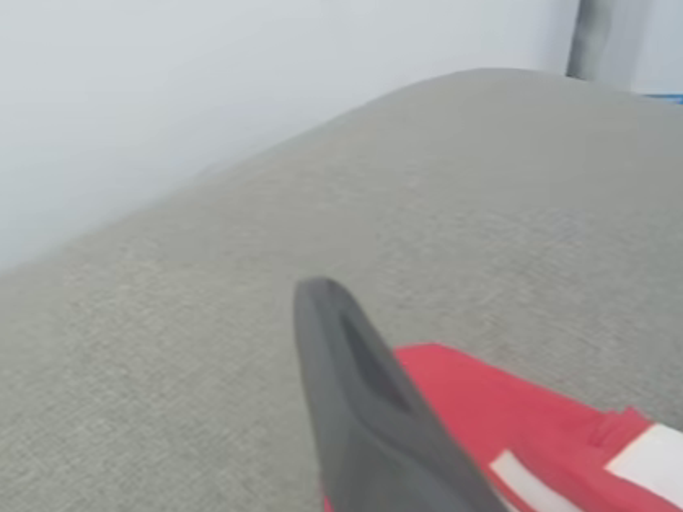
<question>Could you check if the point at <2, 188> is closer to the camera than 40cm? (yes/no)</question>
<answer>No.</answer>
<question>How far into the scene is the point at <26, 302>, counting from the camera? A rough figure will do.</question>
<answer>39cm.</answer>
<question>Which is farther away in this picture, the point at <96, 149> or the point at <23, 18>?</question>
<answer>The point at <96, 149>.</answer>
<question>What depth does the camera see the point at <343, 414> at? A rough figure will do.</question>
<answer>9cm.</answer>
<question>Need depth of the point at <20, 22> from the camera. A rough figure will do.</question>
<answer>54cm.</answer>
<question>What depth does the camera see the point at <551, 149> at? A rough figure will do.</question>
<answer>55cm.</answer>
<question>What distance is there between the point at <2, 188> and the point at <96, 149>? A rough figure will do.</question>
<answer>9cm.</answer>
